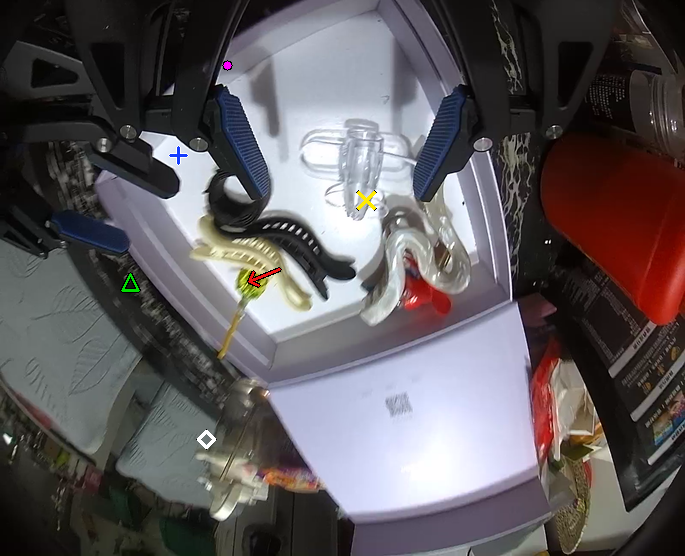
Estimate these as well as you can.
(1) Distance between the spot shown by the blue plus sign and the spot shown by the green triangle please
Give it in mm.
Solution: 167
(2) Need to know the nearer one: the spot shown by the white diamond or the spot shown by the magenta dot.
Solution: spot shown by the magenta dot
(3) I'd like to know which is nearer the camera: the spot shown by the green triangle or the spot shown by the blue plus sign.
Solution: spot shown by the blue plus sign
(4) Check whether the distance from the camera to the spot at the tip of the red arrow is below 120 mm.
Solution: nope
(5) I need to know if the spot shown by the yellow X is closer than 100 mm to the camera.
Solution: nope
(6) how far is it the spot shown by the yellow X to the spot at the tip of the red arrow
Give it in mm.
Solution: 104
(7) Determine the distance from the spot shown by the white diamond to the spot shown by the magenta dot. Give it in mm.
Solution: 778
